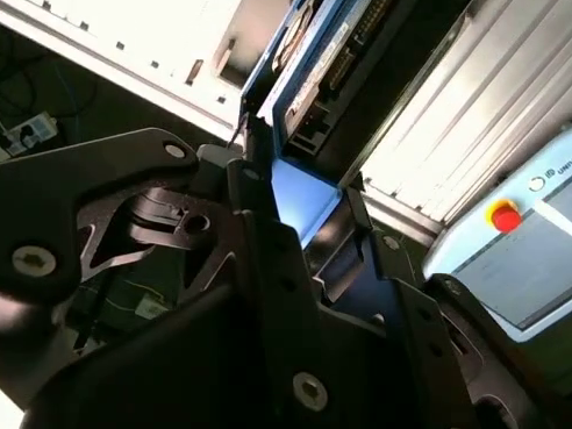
Prompt: In this photo, does the surface at (187,28) lie less than 10 inches from the point the shot was taken from?
Response: Nope.

Prompt: what is distance of the surface at (102,185) to the camera
Response: Estimated at 3.4 inches.

Prompt: Please tell me the depth of the surface at (220,38) as seen from the camera.
Response: The surface at (220,38) sits about 18.4 inches away.

Prompt: Is the surface at (463,305) at less than 7 inches from the camera?
Response: Yep.

Prompt: I'd like the distance from the camera to the surface at (360,65).
Response: The surface at (360,65) sits about 5.0 inches away.

